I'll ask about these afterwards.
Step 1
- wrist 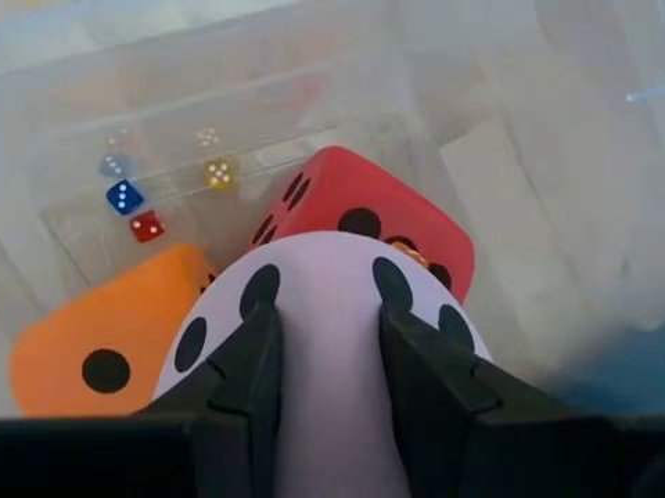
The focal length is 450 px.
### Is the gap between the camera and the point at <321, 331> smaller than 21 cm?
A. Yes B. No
A. Yes

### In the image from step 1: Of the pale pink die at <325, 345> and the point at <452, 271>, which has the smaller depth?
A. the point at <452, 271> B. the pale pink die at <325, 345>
B. the pale pink die at <325, 345>

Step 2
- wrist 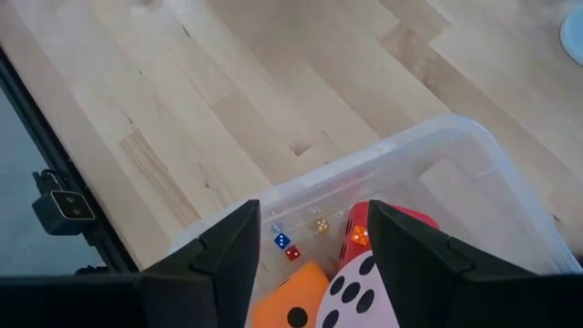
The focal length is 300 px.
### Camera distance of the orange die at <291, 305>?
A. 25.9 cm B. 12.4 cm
A. 25.9 cm

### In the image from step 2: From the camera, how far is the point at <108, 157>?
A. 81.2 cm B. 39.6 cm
B. 39.6 cm

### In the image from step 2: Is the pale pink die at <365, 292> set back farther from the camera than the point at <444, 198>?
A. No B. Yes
A. No

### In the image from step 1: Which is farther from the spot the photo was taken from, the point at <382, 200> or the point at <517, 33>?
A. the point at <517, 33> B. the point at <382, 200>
A. the point at <517, 33>

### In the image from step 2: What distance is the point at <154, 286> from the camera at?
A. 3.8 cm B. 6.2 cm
A. 3.8 cm

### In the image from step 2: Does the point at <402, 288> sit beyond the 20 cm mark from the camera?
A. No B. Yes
A. No

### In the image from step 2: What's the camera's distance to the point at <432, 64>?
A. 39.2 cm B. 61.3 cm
A. 39.2 cm

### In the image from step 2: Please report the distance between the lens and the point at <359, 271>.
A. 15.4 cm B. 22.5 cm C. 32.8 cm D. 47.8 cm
B. 22.5 cm

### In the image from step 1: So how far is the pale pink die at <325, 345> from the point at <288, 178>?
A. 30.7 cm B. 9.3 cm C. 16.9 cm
C. 16.9 cm

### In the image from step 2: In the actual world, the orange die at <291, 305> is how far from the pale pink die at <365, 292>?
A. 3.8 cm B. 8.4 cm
B. 8.4 cm

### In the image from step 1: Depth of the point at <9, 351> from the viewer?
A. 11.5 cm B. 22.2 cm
B. 22.2 cm

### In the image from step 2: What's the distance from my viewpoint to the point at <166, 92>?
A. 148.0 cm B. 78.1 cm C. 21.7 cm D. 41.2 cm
D. 41.2 cm

